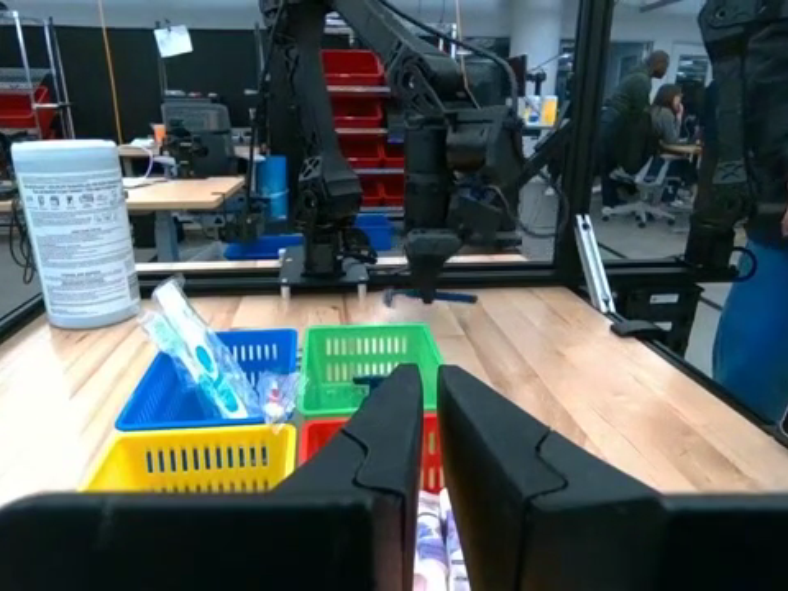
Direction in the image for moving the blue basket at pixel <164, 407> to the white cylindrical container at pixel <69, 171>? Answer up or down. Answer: up
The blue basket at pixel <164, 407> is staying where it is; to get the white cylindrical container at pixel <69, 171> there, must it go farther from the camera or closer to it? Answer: closer
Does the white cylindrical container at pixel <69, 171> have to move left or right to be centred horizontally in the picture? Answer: right
